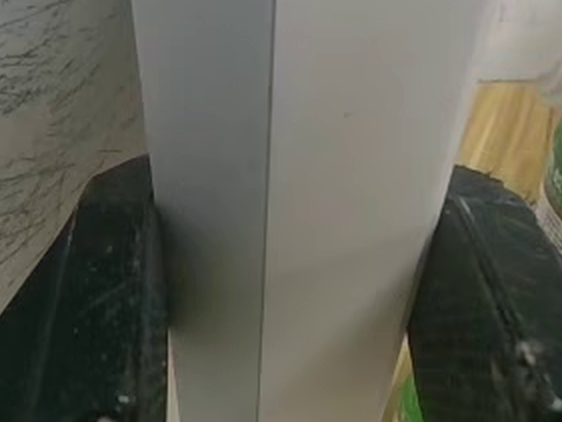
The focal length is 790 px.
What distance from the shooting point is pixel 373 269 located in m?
0.080

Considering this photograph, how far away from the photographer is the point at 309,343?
0.088 meters

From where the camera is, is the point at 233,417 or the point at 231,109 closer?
the point at 231,109

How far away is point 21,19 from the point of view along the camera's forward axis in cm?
9.3

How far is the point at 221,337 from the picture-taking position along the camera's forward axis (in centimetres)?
8.8

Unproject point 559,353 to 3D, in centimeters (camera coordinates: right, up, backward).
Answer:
(2.1, -1.1, -6.5)

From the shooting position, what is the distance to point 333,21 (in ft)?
0.198

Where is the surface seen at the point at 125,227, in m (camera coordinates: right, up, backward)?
(-0.015, -0.001, -0.075)

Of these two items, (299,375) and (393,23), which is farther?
(299,375)

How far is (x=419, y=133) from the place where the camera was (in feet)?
0.223

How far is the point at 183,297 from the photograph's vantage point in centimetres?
8.5

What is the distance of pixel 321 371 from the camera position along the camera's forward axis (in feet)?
0.306

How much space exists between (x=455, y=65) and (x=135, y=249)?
0.106 ft

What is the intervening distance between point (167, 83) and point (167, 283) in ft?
0.080

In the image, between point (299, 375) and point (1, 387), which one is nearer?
point (1, 387)

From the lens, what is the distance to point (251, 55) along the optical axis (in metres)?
0.063

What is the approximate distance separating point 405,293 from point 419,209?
13 millimetres

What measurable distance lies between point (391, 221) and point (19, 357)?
3.5cm

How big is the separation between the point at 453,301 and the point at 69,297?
3.5 centimetres

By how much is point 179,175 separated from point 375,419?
0.156 ft

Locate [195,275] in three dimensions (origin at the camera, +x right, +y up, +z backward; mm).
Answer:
(-9, -6, -82)
